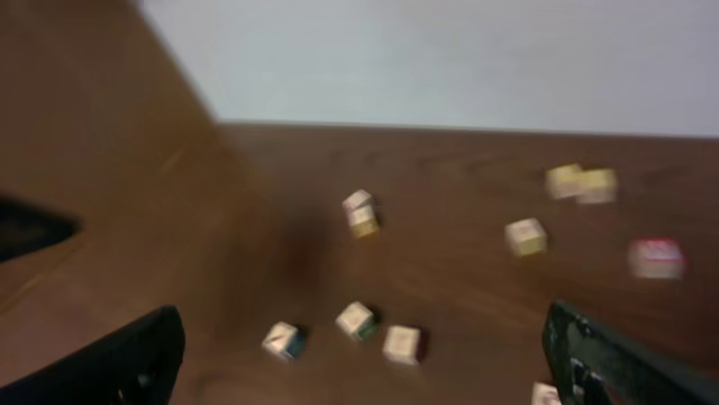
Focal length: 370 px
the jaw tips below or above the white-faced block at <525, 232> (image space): below
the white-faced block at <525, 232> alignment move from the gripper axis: 0.203 meters right, 0.146 meters down
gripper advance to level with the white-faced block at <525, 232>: 0.315 meters
